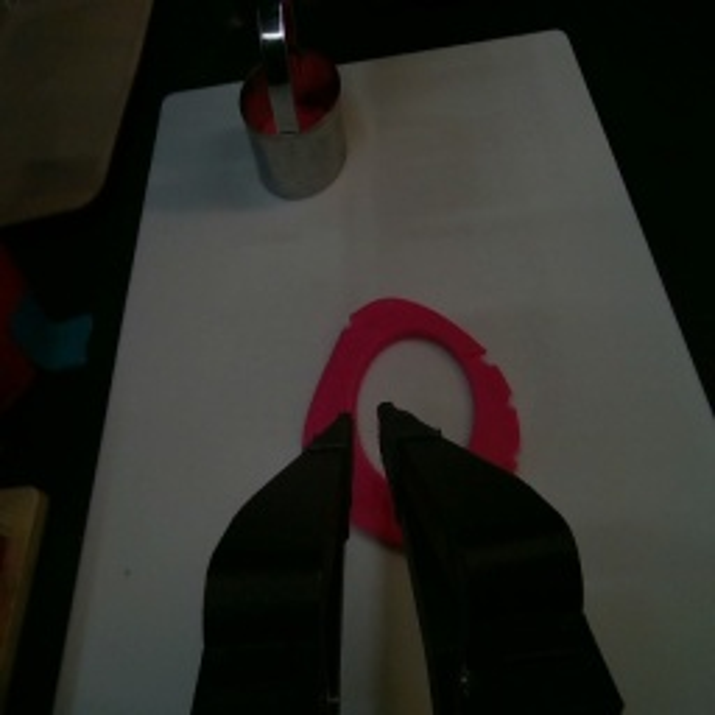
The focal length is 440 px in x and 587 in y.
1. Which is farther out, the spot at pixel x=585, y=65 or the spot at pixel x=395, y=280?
Looks like the spot at pixel x=585, y=65.
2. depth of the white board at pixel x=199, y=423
It's roughly 216 mm from the lens.
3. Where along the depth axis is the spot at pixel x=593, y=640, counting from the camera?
Approximately 69 mm.
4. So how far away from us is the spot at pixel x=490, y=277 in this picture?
Around 229 mm.
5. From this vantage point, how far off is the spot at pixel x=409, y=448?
Roughly 109 mm from the viewpoint.
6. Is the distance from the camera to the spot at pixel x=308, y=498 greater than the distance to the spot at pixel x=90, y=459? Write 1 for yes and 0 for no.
0
